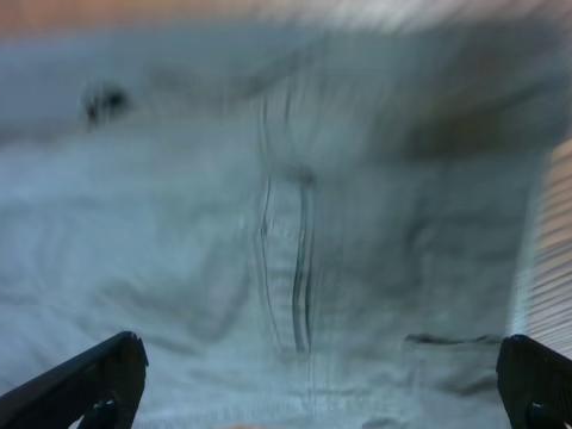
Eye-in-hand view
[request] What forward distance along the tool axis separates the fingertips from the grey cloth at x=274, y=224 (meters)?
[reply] 0.133 meters
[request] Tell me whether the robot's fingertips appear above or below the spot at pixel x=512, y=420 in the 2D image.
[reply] above
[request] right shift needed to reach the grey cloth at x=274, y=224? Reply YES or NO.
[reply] NO
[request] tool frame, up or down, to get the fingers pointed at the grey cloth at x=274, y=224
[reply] down
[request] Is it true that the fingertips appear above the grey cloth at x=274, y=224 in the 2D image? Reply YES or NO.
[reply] NO
